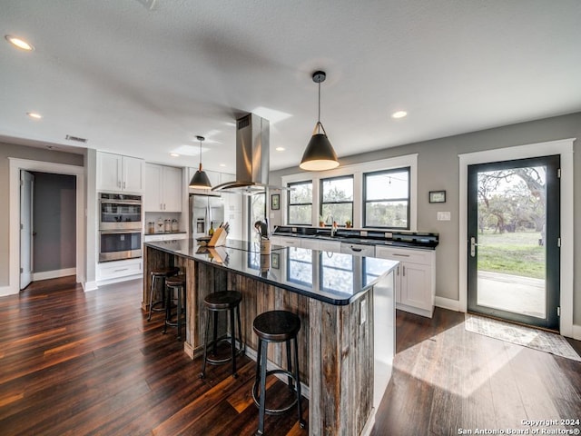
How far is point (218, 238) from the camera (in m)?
2.770
